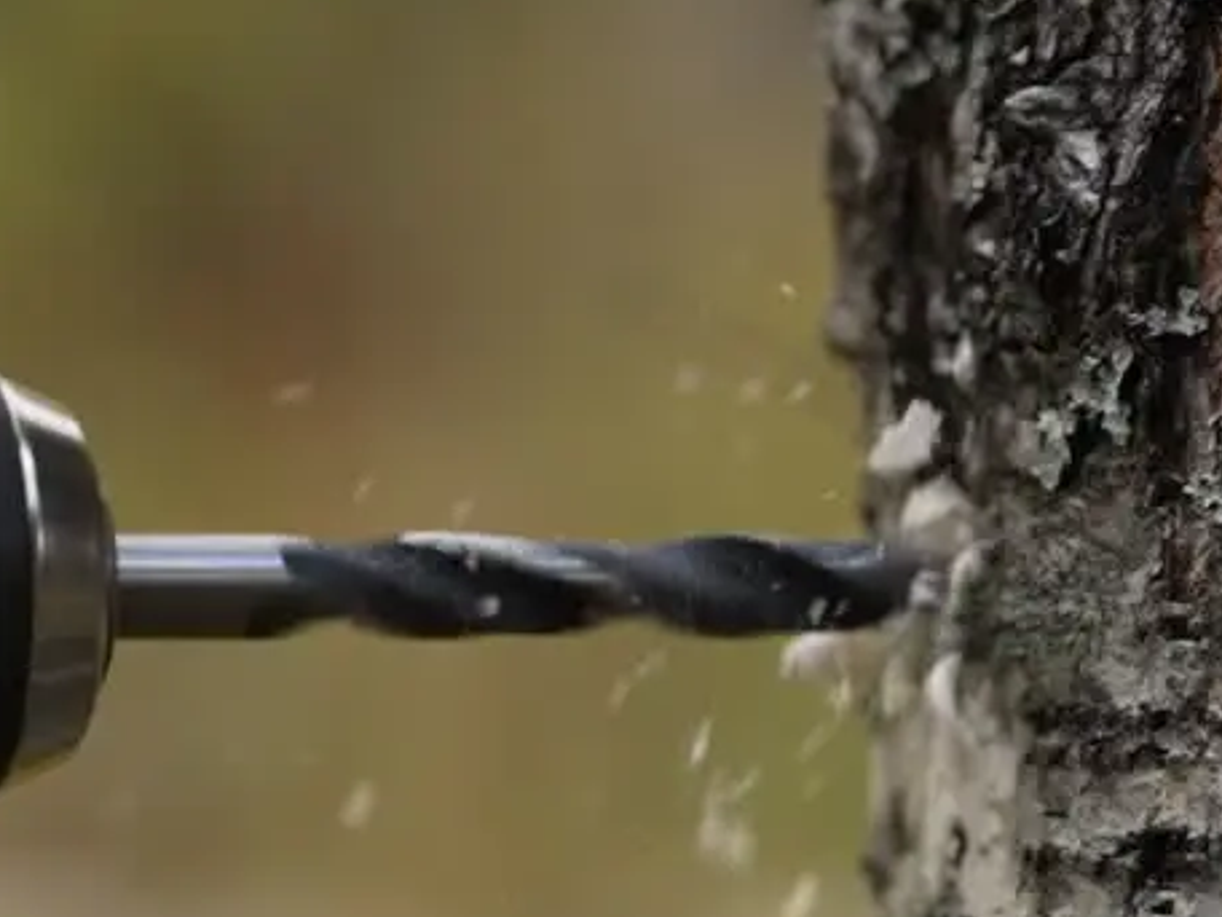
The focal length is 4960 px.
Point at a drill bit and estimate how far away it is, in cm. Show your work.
Position in the image: (497, 585)
Endpoints: (113, 585), (909, 585)
Apparent span = 909 - 113 = 796 px
Actual span ≈ 6.8 cm
Depth = focal length · actual span / apparent span = 4960 · 6.8 / 796 = 42.4 cm
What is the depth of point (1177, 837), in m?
0.402
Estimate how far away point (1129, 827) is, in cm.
40.4
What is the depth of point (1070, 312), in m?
0.407
